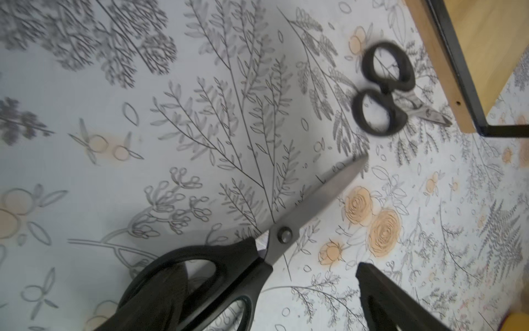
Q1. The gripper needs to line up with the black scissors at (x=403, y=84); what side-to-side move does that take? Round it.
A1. 4 inches to the right.

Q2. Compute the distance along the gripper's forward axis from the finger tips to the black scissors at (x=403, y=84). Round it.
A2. 3 inches.

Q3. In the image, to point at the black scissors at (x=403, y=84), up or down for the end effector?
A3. Up.

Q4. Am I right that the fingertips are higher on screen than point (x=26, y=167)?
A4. No.

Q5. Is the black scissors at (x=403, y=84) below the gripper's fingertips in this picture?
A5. No.

